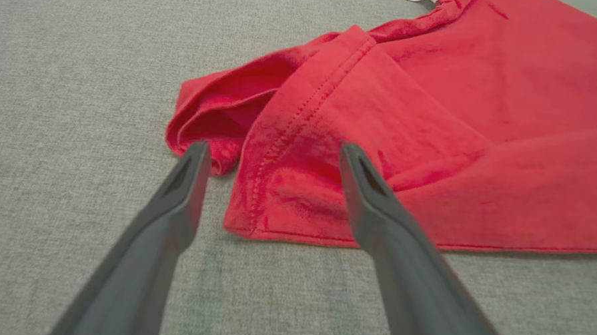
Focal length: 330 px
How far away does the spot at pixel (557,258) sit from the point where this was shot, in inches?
6.3 in.
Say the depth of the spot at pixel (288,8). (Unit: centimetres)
25.7 cm.
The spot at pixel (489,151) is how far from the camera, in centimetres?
17.3 cm.
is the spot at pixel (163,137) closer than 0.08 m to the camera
No.
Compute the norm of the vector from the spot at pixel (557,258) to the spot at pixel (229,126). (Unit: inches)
6.4 in.
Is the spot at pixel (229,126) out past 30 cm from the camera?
No.
